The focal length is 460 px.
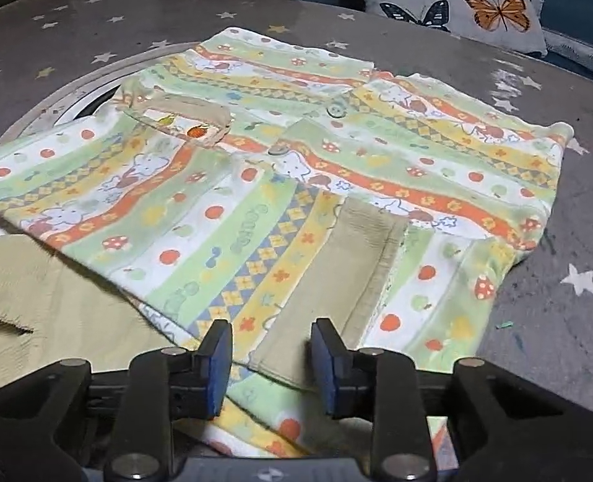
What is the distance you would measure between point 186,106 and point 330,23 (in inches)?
10.40

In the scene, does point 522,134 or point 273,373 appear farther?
point 522,134

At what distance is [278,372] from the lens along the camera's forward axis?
0.16 m

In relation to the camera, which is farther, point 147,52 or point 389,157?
point 147,52

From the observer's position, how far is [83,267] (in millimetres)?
190

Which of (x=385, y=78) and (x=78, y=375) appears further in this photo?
(x=385, y=78)

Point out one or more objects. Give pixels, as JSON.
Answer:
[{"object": "round inset ring", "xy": [72, 101]}]

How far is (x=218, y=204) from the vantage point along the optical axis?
0.731ft

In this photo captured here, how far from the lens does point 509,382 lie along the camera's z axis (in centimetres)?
8.1

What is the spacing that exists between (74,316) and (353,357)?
12.4 centimetres

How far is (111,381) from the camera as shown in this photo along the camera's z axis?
0.284ft

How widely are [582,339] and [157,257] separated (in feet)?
0.67

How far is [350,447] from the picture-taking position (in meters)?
0.15

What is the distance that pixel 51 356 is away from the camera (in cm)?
14.8

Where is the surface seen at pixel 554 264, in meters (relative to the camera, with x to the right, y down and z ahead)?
(0.142, 0.014, 0.225)

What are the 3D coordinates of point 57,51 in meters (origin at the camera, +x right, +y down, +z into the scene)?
(-0.255, -0.202, 0.416)

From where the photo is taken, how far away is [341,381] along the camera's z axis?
9.8 centimetres

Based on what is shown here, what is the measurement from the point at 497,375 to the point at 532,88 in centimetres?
41.8
